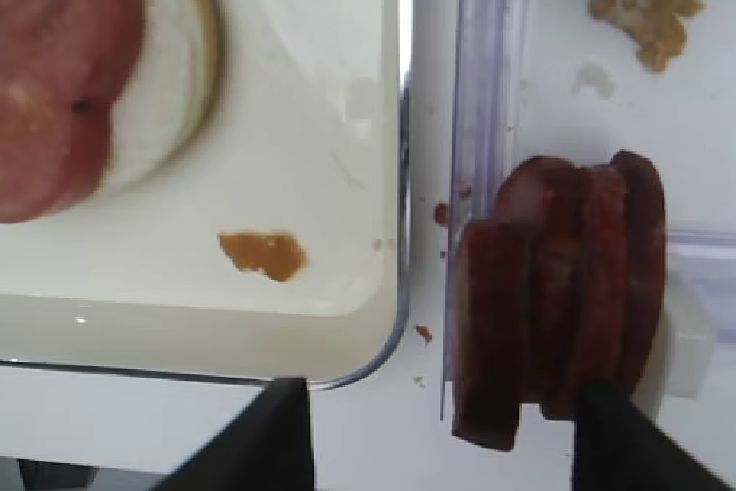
If the meat patty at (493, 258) stays put, which way does the crumb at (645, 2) go to reach it, right or left?
(A) left
(B) right
A
Does the meat patty have a width larger than 3 cm?
(A) Yes
(B) No
B
Please say whether the tray at (119, 283) appears left or right of the meat patty in the photo.
(A) left
(B) right
A
Is the tray at (119, 283) farther from or closer to the camera than the meat patty? State which.
(A) closer
(B) farther
B
The crumb won't move. To reach it, does the meat patty go up or down in the image?
(A) up
(B) down
A
The crumb remains still. In the picture, must the tray at (119, 283) travel down or up to get to it?
(A) up
(B) down
A
